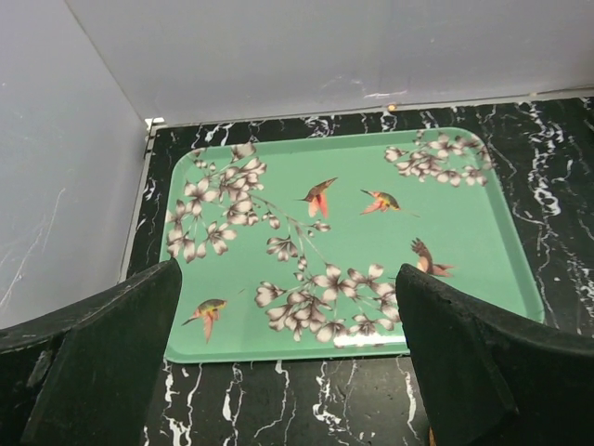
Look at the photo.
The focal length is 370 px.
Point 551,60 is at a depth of 533 millimetres.
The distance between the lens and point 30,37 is 381 millimetres.
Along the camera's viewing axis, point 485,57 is 527 millimetres out.
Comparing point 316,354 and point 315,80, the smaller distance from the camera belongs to point 316,354.
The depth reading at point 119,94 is 547 millimetres.
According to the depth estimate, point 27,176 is 366 millimetres from the camera.
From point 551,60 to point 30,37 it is 682 millimetres.
